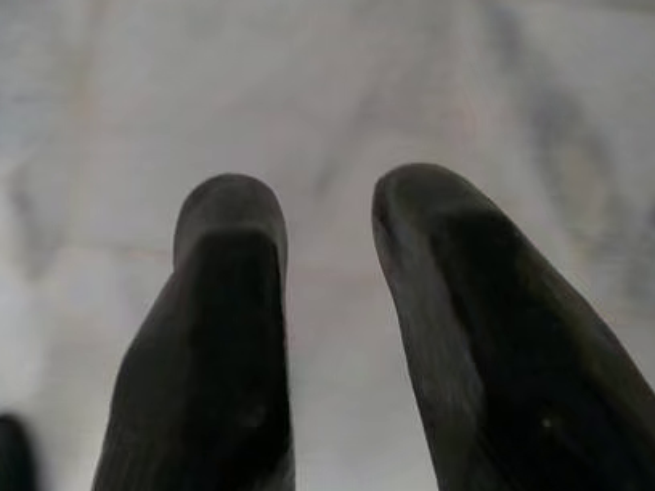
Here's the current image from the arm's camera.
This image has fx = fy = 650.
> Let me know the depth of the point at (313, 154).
68.2 cm
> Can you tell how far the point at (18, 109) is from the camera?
64.8 cm
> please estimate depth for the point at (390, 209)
9.3 cm
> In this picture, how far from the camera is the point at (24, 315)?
64.4 cm
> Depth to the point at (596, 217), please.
74.3 cm
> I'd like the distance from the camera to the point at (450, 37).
75.8 cm
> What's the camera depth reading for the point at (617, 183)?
76.6 cm
